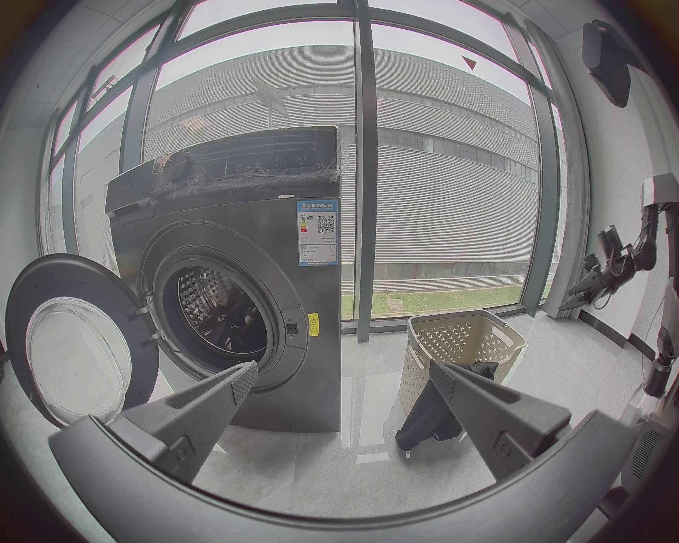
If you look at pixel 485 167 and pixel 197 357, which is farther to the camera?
pixel 485 167

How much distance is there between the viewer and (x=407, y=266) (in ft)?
3.41

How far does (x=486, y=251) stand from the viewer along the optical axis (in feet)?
3.41

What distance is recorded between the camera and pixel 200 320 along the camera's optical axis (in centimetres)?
46.7

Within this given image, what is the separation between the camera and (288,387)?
410 millimetres

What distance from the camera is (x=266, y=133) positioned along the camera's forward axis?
24.7 cm

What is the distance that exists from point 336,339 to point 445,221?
0.97 m

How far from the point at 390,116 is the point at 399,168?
292 mm

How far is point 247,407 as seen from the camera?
438 mm

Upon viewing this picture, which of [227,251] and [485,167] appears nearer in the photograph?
[227,251]

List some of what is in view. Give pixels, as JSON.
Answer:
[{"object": "steel drum", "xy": [215, 311]}]

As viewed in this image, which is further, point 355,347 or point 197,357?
point 355,347

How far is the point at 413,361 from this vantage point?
51.9 centimetres

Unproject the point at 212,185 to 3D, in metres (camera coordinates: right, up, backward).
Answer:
(-0.214, 0.144, -0.254)

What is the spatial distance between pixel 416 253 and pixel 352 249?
1.251 ft

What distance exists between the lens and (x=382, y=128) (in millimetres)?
793

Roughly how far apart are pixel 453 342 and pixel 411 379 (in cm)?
26.6

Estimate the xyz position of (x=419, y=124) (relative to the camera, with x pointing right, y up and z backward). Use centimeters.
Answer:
(43.6, 79.4, -78.3)
